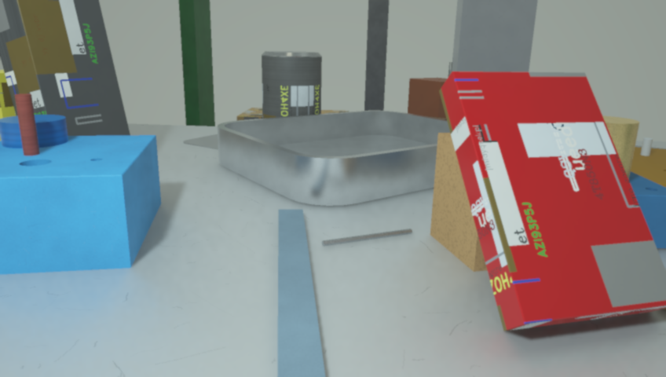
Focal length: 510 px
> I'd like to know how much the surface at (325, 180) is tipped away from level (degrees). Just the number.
90
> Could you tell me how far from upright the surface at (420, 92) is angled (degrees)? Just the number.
0
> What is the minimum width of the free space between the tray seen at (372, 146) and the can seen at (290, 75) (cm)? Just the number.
0.7
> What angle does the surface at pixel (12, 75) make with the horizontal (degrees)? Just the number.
90
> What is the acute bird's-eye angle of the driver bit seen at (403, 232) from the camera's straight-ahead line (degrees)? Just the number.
67
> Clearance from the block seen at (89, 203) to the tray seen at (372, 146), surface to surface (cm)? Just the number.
9.0
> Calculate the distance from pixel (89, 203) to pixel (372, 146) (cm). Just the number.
37.0
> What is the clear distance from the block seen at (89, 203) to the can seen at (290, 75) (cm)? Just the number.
24.3
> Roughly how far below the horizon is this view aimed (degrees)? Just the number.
16
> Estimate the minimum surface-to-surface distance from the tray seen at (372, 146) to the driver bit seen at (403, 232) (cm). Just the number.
6.6
